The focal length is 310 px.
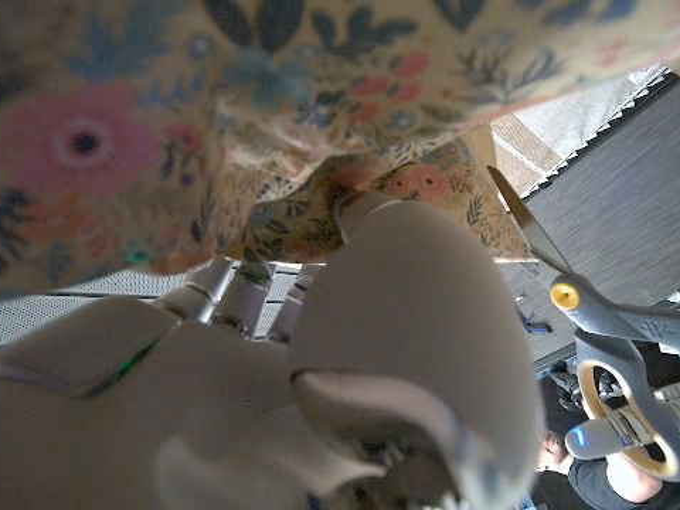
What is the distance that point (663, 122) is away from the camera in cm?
160.5

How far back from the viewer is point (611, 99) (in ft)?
2.75

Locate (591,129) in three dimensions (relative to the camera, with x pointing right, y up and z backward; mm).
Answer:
(675, 311, -895)

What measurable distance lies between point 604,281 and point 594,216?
0.32m

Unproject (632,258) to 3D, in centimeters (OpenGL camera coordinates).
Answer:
(140.8, -1.9, -159.5)

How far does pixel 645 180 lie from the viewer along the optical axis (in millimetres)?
1612

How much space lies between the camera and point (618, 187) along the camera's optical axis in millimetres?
1676

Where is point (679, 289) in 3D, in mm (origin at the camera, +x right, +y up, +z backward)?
(1508, -146, -1480)

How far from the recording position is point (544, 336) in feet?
5.88

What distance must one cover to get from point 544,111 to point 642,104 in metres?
0.31

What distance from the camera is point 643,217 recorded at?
158.9 cm

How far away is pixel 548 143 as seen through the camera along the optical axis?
0.88 meters

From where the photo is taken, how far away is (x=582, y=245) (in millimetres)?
1733

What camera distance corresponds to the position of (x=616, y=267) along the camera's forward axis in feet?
5.34
